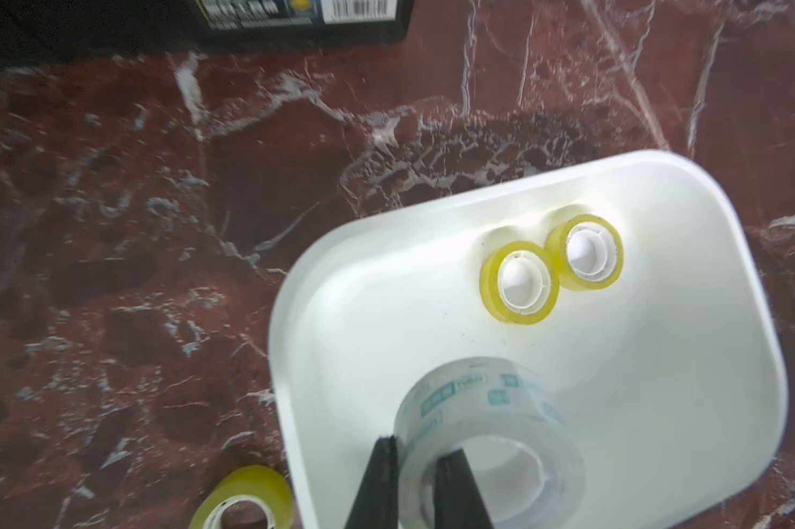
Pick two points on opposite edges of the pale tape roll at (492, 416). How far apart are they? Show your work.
True span ≈ 4.0 cm
Opposite edges: (399, 460), (576, 448)
Span in the image = √((576 - 399)² + (460 - 448)²) = 177 px
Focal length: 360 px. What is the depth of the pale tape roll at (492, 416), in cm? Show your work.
Distance from the camera = focal length · true span / span in the image = 360 · 4.0 / 177 = 8.1 cm
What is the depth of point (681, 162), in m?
0.19
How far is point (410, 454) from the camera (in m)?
0.08
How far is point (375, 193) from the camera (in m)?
0.23
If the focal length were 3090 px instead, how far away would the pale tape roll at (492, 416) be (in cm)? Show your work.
Distance from the camera = focal length · true span / span in the image = 3090 · 4.0 / 177 = 69.8 cm
